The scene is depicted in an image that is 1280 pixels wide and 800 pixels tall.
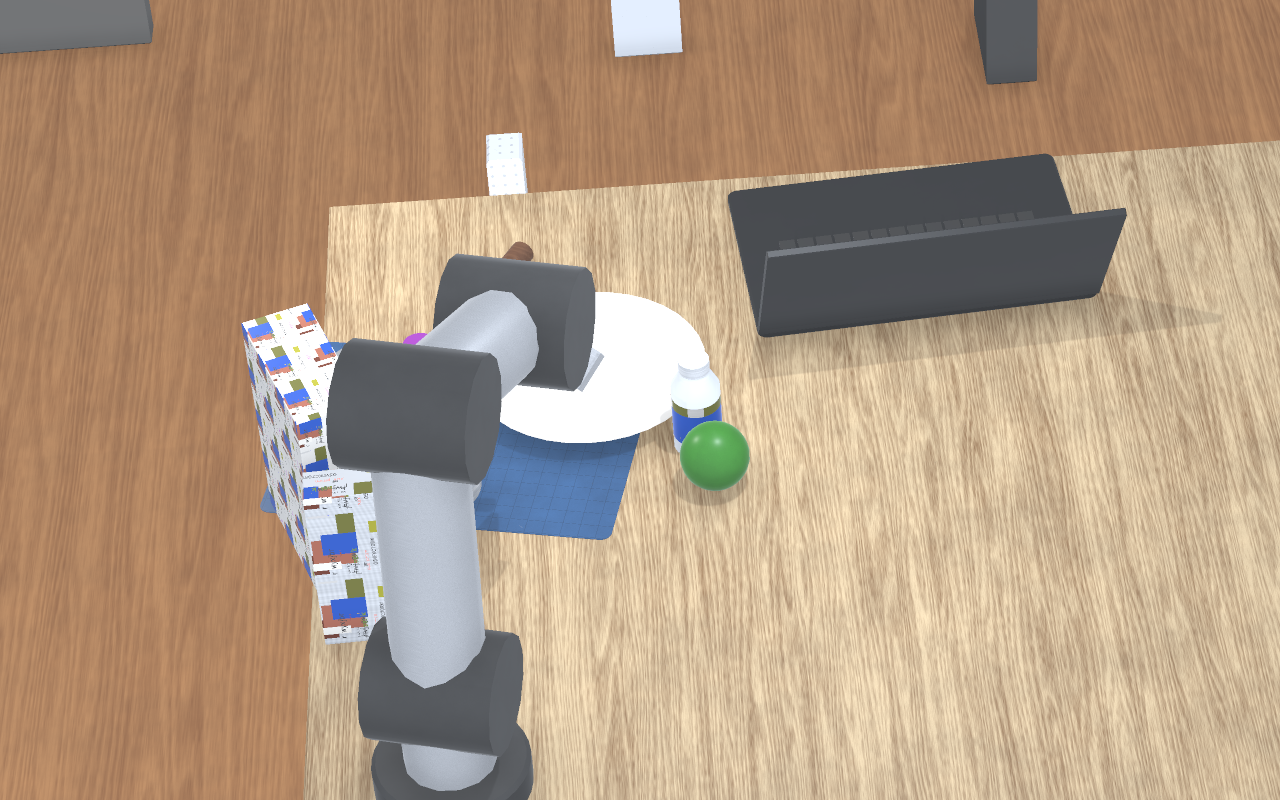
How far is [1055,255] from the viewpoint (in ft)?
11.944

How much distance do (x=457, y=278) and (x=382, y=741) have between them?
42.0cm

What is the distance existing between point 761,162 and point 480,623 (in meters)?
2.306

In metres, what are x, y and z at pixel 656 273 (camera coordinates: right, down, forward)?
(0.017, -0.129, 3.840)

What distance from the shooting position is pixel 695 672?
11.140 ft

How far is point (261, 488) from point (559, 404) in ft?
4.297

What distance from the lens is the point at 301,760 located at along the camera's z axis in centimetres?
453.7

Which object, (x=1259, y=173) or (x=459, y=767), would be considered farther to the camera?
(x=1259, y=173)

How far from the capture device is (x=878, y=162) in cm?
538.0

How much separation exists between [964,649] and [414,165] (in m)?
2.209

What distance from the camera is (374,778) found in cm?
327.3

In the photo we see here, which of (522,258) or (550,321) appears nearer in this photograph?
(550,321)

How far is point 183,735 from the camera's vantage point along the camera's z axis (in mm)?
4582

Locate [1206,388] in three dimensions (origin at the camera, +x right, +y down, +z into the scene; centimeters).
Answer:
(55.1, -1.1, 365.2)

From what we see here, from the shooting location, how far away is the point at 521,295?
3.197m

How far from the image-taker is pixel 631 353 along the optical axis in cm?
373.8
